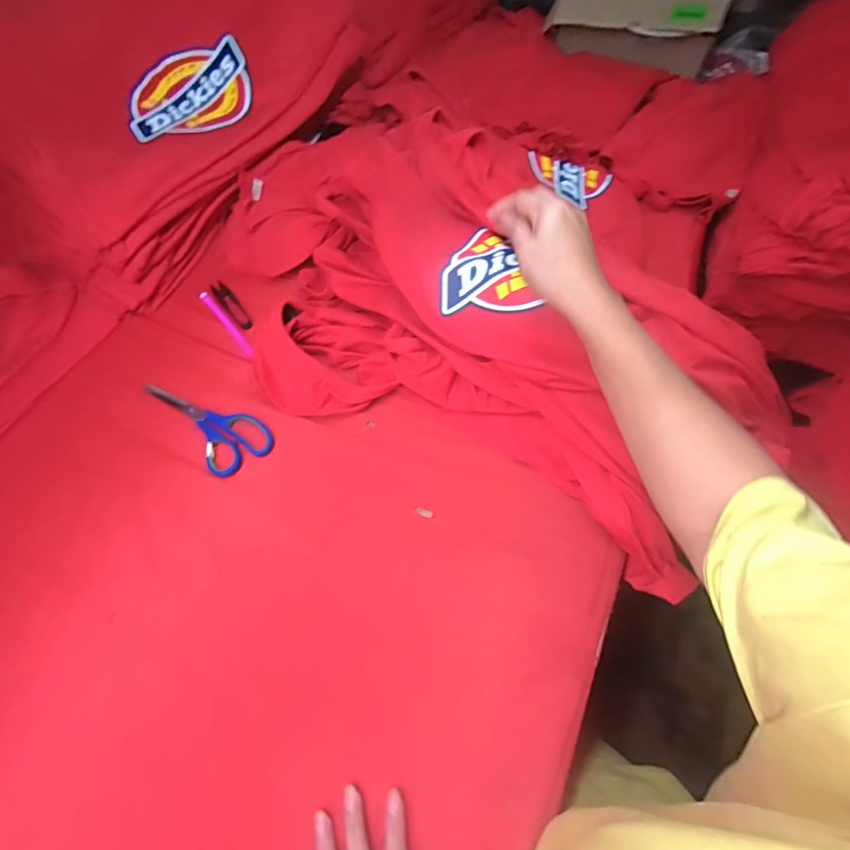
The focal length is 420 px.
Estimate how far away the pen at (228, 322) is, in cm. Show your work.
Edge pixels: (202, 292), (252, 355)
Physical size across the line of sight ≈ 10.9 cm
Size in pixels = √((252 − 202)² + (355 − 292)²) = 80 px
Depth = focal length × physical size / size in pixels = 420 × 10.9 / 80 = 57.2 cm
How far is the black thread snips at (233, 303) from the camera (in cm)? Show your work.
Edge pixels: (215, 285), (250, 329)
Physical size across the line of sight ≈ 7.8 cm
Size in pixels = √((250 − 215)² + (329 − 285)²) = 56 px
Depth = focal length × physical size / size in pixels = 420 × 7.8 / 56 = 58.5 cm
